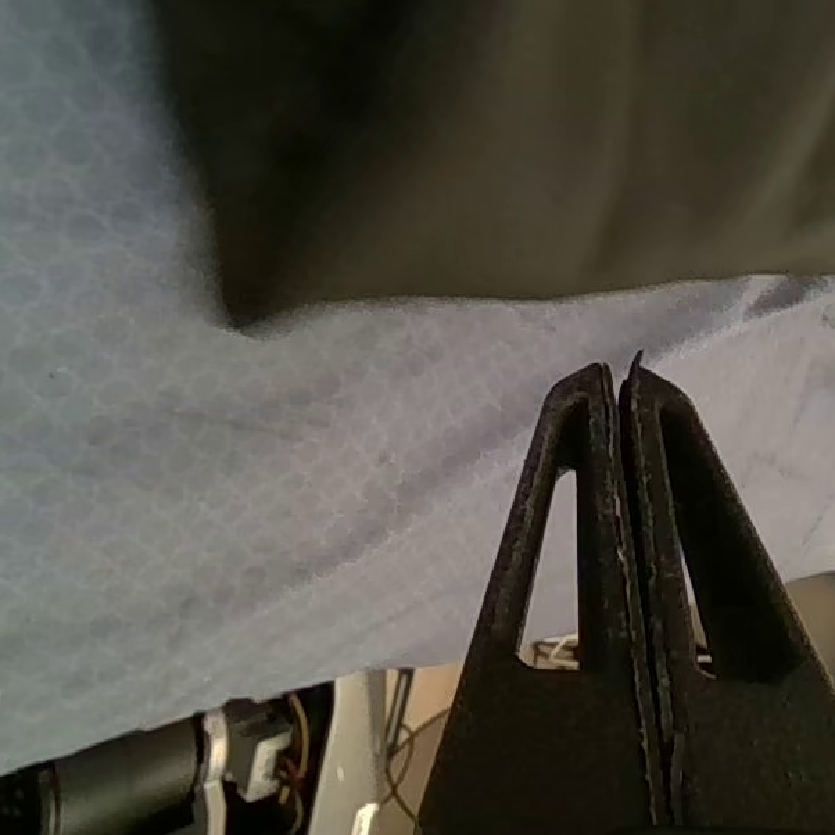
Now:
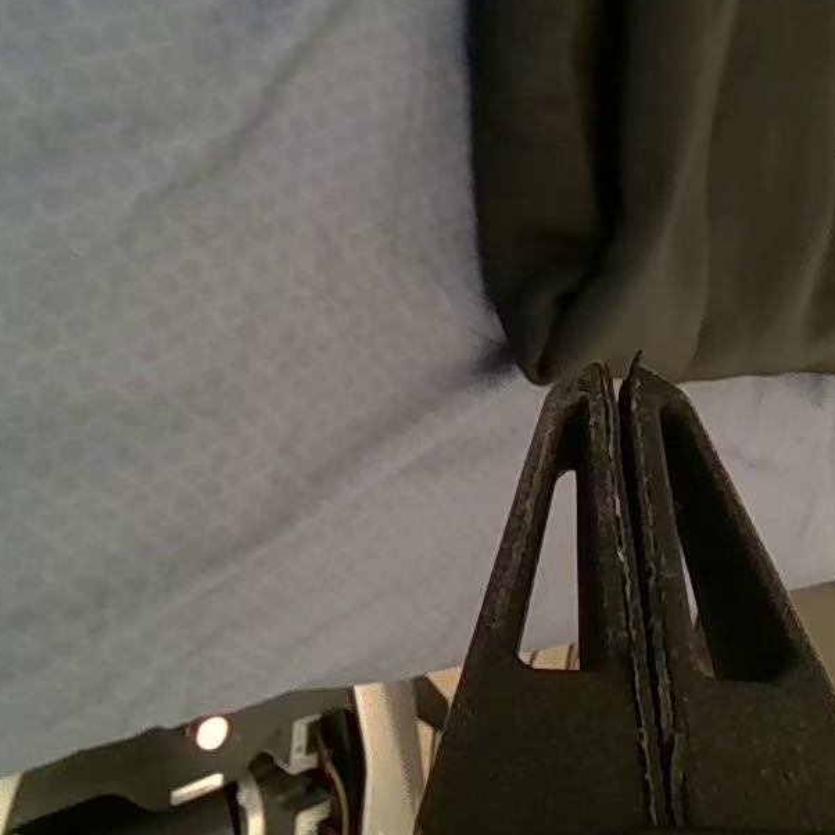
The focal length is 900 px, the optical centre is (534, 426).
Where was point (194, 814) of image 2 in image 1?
[161, 738]
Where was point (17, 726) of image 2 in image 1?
[74, 723]
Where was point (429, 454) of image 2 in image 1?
[511, 464]
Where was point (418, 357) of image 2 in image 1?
[519, 367]
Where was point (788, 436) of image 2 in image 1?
[818, 447]
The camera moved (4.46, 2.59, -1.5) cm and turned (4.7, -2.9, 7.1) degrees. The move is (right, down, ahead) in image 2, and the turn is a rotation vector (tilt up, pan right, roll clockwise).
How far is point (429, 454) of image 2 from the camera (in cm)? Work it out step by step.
In image 1: (511, 464)
Lens distortion: small
With the camera's turn undone = (511, 464) rotated by (-4.7, 2.9, -7.1) degrees = (566, 538)
Parallax in x = 566 - 429 = 137 px
Pixels from centre = 566 - 534 = 32 px
Depth = (focal length * move right - pixels from centre * move ahead) / parallax = (900 * 4.46 - 32 * (-1.5)) / 137 = (4014 - (-48)) / 137 = 4062 / 137 = 29.6 cm
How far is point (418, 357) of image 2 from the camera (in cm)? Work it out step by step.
In image 1: (519, 367)
Lens distortion: small
With the camera's turn undone = (519, 367) rotated by (-4.7, 2.9, -7.1) degrees = (562, 440)
Parallax in x = 562 - 418 = 144 px
Pixels from centre = 562 - 534 = 28 px
Depth = (focal length * move right - pixels from centre * move ahead) / parallax = (900 * 4.46 - 28 * (-1.5)) / 144 = (4014 - (-42)) / 144 = 4056 / 144 = 28.2 cm
